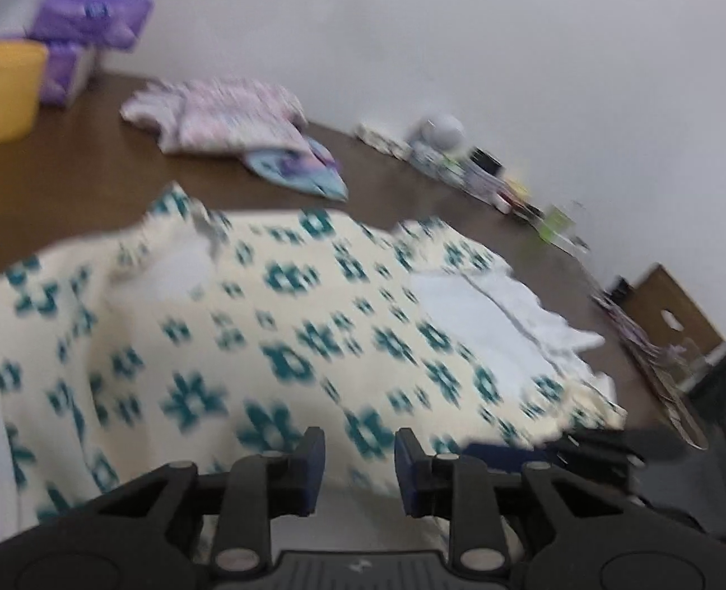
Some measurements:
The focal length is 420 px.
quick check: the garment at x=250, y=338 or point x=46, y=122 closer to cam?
garment at x=250, y=338
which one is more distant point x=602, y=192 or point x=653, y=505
point x=602, y=192
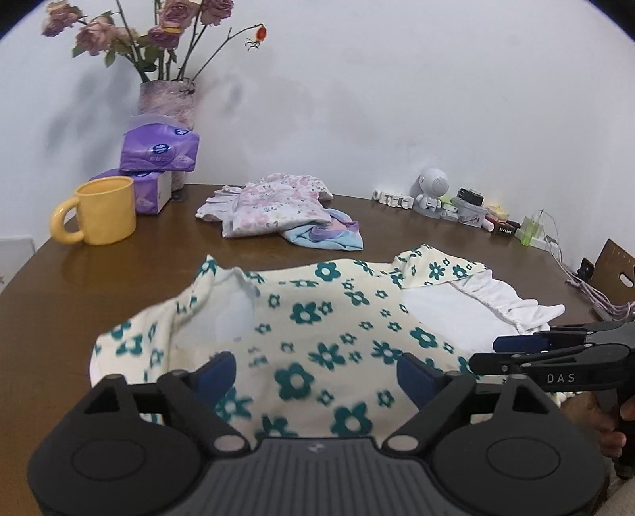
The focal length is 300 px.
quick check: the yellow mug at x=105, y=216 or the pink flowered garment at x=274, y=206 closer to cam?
yellow mug
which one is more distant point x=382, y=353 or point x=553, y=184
point x=553, y=184
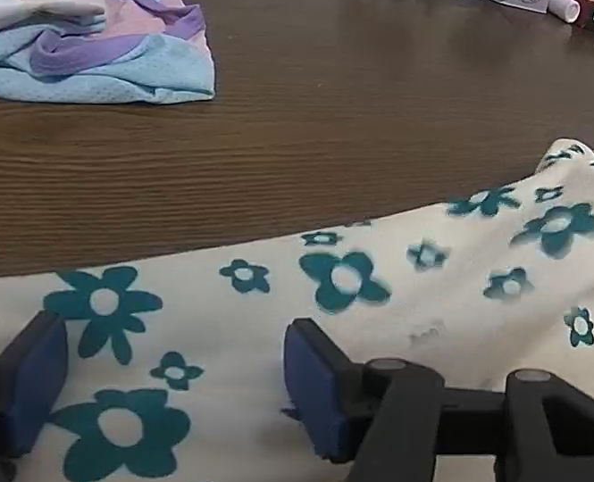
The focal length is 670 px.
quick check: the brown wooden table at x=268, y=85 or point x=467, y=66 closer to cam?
brown wooden table at x=268, y=85
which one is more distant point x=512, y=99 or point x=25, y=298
point x=512, y=99
